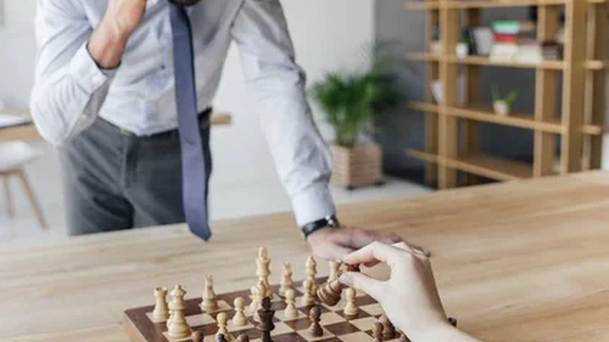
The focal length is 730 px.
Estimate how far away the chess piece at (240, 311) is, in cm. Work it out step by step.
Edges: (237, 296), (240, 326)
True span ≈ 4.2 cm
Span in pixels = sqrt((240 - 237)^2 + (326 - 296)^2) = 30 px
Depth = focal length * true span / span in pixels = 730 * 4.2 / 30 = 102.2 cm
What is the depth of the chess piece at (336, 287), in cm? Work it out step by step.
Edges: (348, 264), (323, 303)
True span ≈ 6.2 cm
Span in pixels = sqrt((348 - 323)^2 + (303 - 264)^2) = 46 px
Depth = focal length * true span / span in pixels = 730 * 6.2 / 46 = 98.4 cm
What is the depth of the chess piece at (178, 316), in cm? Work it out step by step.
Edges: (175, 285), (184, 339)
True span ≈ 7.3 cm
Span in pixels = sqrt((184 - 175)^2 + (339 - 285)^2) = 55 px
Depth = focal length * true span / span in pixels = 730 * 7.3 / 55 = 96.9 cm
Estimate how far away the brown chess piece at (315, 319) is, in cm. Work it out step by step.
Edges: (314, 305), (317, 337)
True span ≈ 4.3 cm
Span in pixels = sqrt((317 - 314)^2 + (337 - 305)^2) = 32 px
Depth = focal length * true span / span in pixels = 730 * 4.3 / 32 = 98.1 cm
